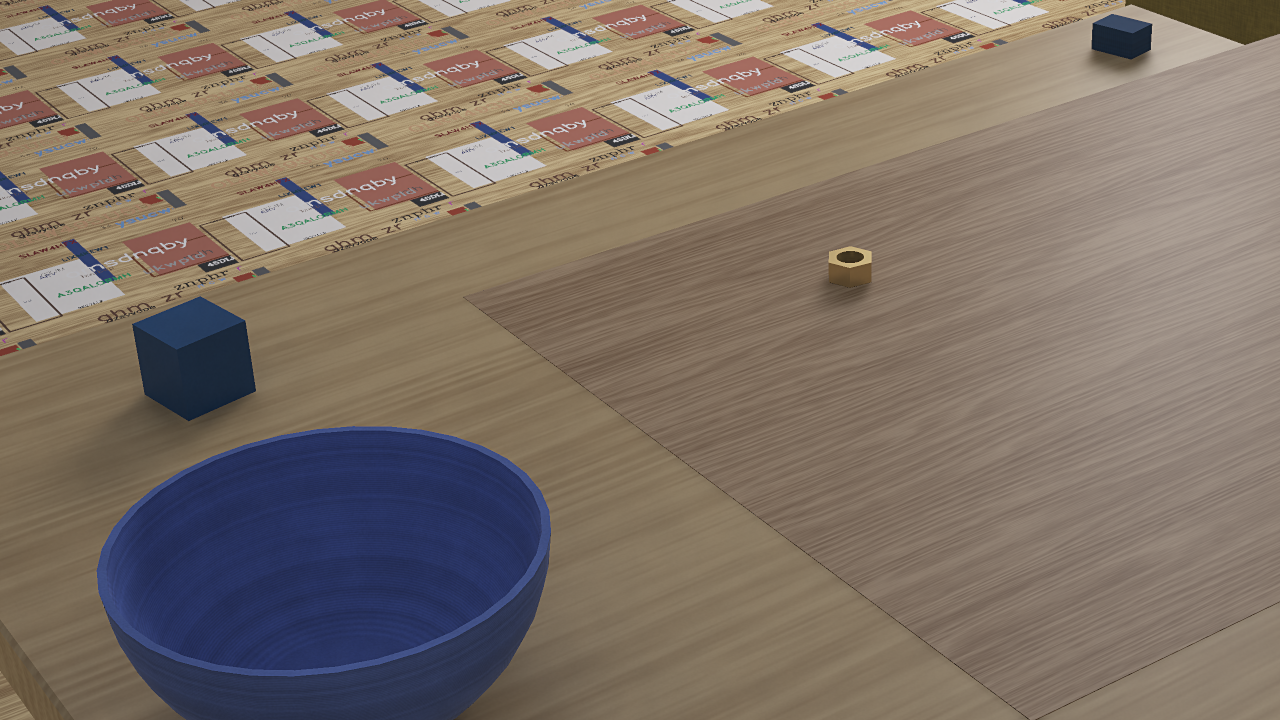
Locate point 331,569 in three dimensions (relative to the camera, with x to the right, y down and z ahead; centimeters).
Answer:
(-10.9, 7.4, 79.4)

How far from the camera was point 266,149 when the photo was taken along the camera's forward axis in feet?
9.179

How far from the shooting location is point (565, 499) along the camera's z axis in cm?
86.1

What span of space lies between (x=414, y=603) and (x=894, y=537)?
0.586 feet

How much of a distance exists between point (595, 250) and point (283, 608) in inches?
12.56

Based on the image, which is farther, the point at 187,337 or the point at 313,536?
the point at 187,337

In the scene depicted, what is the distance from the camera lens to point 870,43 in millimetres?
3017

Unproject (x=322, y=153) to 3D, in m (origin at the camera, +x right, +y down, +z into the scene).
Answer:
(-0.394, -0.256, 2.778)

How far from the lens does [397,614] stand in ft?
2.583

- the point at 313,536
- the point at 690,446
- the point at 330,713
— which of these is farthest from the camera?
the point at 690,446

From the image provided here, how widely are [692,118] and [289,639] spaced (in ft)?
6.842

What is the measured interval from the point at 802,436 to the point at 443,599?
0.595 ft

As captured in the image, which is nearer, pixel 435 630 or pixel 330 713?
pixel 330 713

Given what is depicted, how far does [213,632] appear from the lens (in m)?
0.768

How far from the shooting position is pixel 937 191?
1092mm

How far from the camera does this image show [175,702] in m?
0.693

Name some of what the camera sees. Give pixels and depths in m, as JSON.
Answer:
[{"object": "nut", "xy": [850, 267], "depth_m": 1.001}, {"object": "cube", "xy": [194, 358], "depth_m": 0.921}]

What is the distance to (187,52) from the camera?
3.118 m
